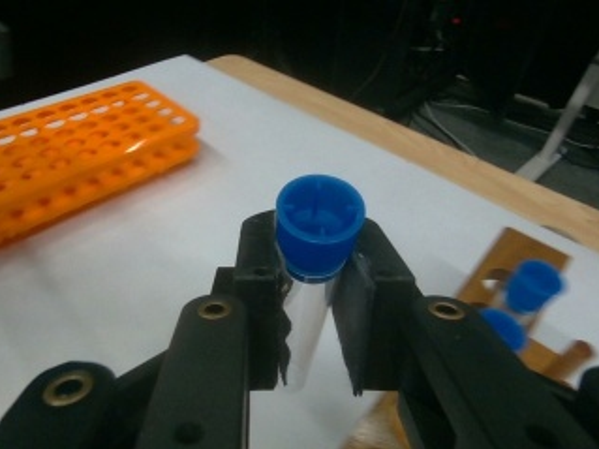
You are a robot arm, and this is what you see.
What depth would a depth sensor at the camera report for the glossy blue cap at (536,284)? The picture puts the glossy blue cap at (536,284) at a depth of 0.151 m.
How long does the glossy blue cap at (536,284) measure from end to end? The longest visible dimension of the glossy blue cap at (536,284) is 0.022 m.
